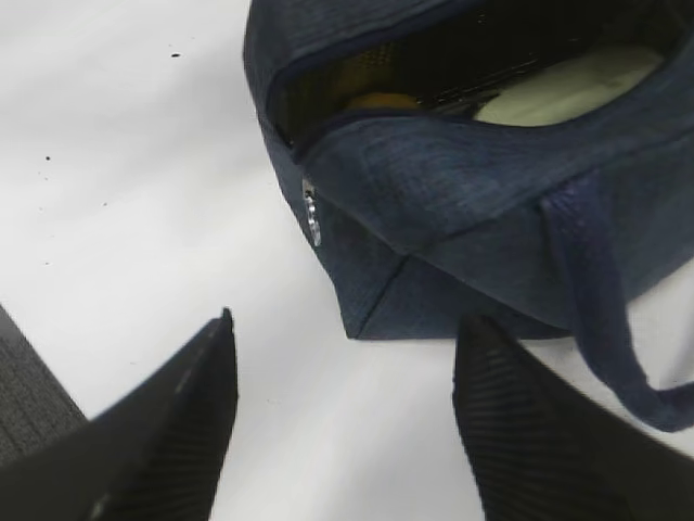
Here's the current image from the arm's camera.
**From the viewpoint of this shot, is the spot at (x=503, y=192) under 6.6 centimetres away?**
No

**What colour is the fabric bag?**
Dark navy blue

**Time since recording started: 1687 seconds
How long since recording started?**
1687 seconds

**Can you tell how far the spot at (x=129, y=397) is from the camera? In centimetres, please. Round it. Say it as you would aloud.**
Nine centimetres

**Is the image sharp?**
No, it looks somewhat soft, and the dark shapes at the bottom are blurry.

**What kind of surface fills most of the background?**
It is a plain white surface with a few small dark specks.

